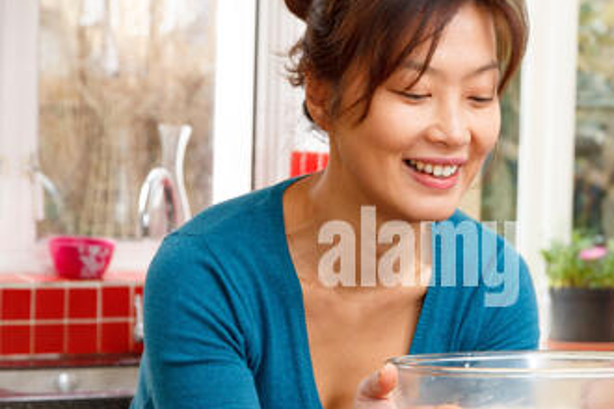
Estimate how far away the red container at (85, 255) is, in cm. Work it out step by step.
Endpoints: (49, 252), (113, 255)
Physical span: about 18.9 cm
Apparent span = sqrt((113 - 49)^2 + (255 - 252)^2) = 64 px
Focal length: about 1050 px
Depth = focal length * physical span / apparent span = 1050 * 18.9 / 64 = 310.1 cm
